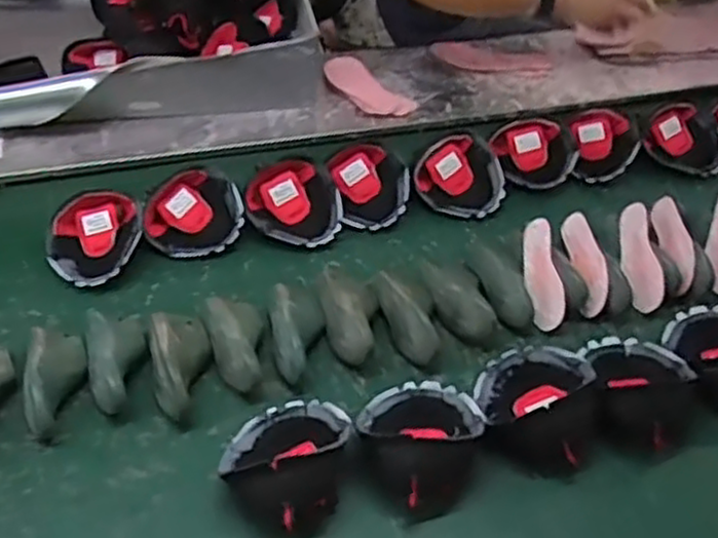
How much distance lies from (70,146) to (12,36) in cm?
39.8

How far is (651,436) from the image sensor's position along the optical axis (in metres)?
0.743

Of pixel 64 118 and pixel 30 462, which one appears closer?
pixel 30 462

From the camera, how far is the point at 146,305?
0.883 meters

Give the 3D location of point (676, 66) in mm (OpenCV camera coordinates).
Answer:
(560, -358, 1337)

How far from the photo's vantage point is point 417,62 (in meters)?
1.255

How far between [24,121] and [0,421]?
46.4cm

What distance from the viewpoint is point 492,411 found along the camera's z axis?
78.1cm

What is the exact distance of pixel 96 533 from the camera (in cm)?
67.5

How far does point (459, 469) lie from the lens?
739mm

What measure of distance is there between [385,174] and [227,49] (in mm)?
353

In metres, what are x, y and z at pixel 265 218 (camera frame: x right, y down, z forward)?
(-0.120, -0.065, 0.961)

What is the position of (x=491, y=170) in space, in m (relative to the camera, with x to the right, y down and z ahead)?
(0.182, -0.135, 1.036)

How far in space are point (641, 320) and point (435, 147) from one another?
1.158 feet

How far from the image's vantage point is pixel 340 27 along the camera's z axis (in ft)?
4.470

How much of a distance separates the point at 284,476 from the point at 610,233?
58.3 centimetres

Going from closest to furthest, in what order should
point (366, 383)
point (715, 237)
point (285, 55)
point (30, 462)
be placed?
point (30, 462) < point (366, 383) < point (715, 237) < point (285, 55)

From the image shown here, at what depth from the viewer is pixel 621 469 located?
0.737m

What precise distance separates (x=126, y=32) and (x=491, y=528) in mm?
845

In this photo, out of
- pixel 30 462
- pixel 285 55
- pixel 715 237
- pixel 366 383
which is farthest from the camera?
pixel 285 55

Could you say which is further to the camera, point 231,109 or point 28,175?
point 231,109

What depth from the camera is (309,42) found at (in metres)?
1.089

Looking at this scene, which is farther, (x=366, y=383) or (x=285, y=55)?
(x=285, y=55)
